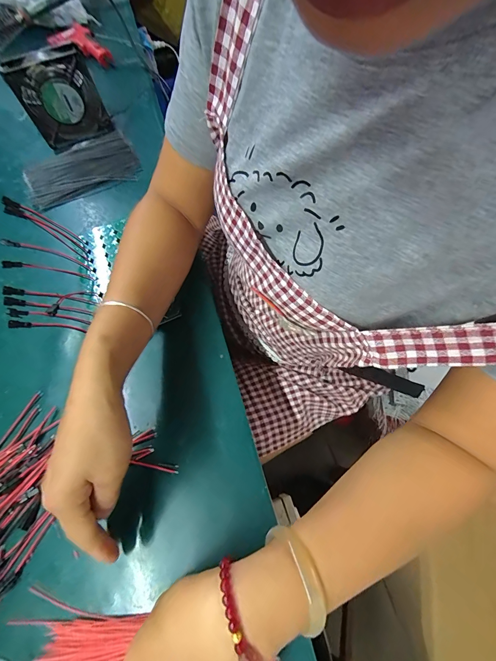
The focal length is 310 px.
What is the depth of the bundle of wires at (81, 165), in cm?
53.2
